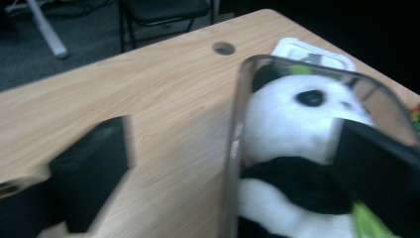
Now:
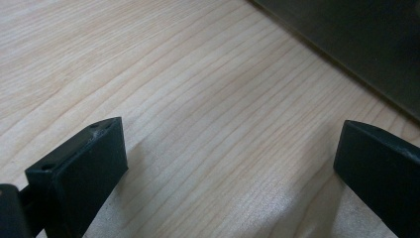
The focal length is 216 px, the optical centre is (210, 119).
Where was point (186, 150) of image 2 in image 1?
out of view
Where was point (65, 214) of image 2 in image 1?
on the gripper
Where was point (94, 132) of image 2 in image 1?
on the gripper
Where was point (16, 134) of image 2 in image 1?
out of view
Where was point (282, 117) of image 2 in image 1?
out of view
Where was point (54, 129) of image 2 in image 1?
out of view
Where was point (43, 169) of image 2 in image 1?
on the gripper
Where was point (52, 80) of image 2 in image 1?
out of view
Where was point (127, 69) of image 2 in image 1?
out of view
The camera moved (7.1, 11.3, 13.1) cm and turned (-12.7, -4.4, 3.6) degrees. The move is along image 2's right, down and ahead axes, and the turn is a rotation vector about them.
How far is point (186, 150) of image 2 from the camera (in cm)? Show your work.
Same point in image 1: out of view, so can't triangulate
Depth ~ 9.9 cm
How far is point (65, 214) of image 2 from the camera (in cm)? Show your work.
Same point in image 1: it moves with the camera, so can't triangulate
Depth ~ 5.6 cm
